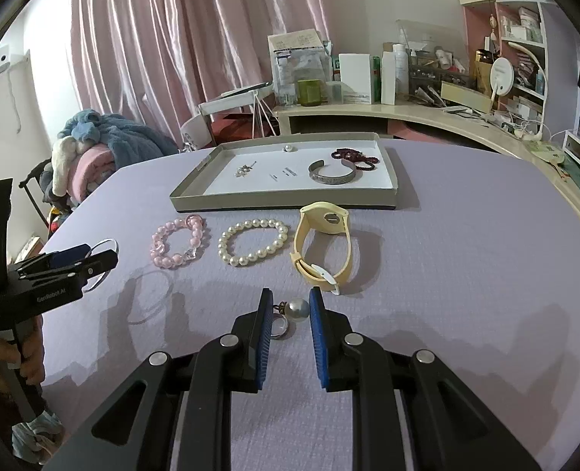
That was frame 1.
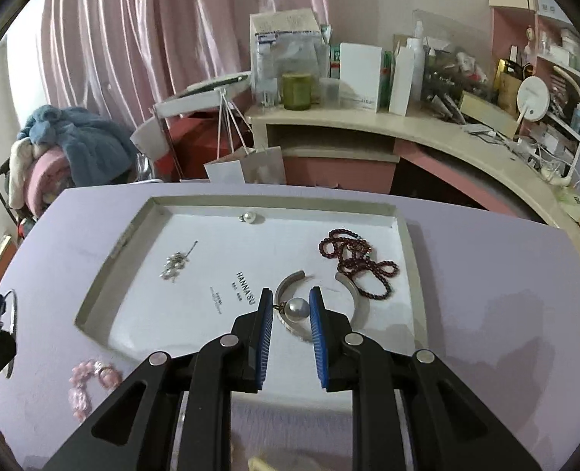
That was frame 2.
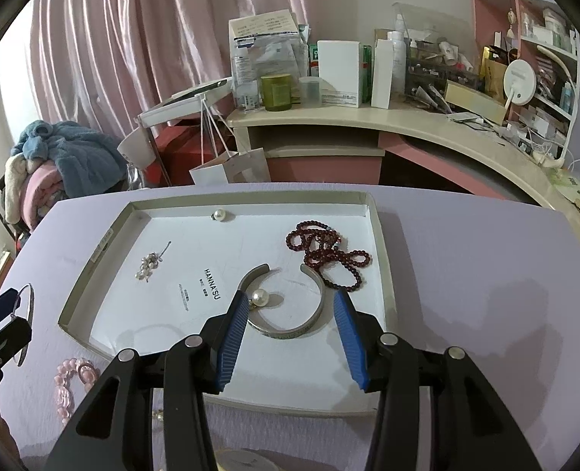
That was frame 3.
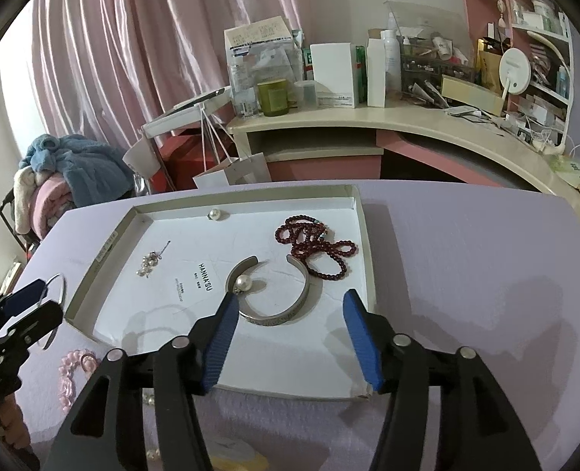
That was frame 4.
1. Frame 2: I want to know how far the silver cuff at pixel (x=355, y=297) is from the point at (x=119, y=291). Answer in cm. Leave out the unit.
23.6
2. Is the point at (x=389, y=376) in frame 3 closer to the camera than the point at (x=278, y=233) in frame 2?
yes
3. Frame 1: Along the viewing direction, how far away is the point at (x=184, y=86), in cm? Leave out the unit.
91.2
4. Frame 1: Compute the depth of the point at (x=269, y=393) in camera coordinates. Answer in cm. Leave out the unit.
13.4
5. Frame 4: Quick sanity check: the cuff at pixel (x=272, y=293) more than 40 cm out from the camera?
no
